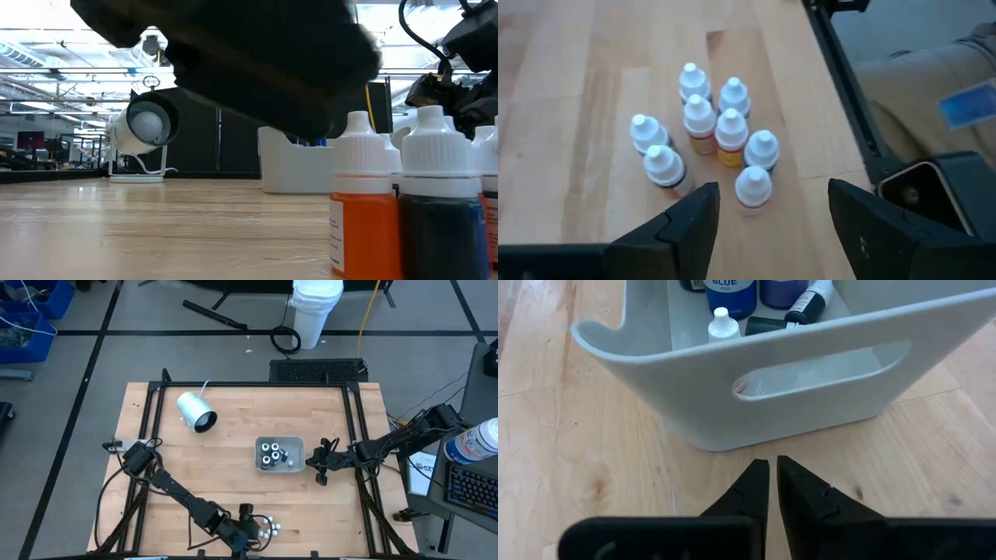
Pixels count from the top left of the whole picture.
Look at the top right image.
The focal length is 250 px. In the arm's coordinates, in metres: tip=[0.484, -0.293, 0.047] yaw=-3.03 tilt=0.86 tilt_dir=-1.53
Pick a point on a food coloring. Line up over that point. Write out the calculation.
Food coloring: pixel (708, 144)
Where the gripper would land: (771, 189)
Offset right in the image: about -0.032 m
Offset up in the image: about 0.034 m
Image right, in the arm's axes = (cos(yaw), sin(yaw)) = (cos(-3.03), sin(-3.03)) = (-0.994, -0.111)
Image up, in the arm's axes = (-sin(yaw), cos(yaw)) = (0.111, -0.994)
Move = offset right * image right + offset up * image up = -0.032 * (-0.994, -0.111) + 0.034 * (0.111, -0.994) = (0.036, -0.030) m
Target = tip + move = (0.484, -0.293) + (0.036, -0.030) = (0.520, -0.323) m
Length of the move = sqrt(0.036^2 + (-0.030)^2) = 0.047 m
Lined up before moving (within 0.02 m)? 0.047 >= 0.02, so no
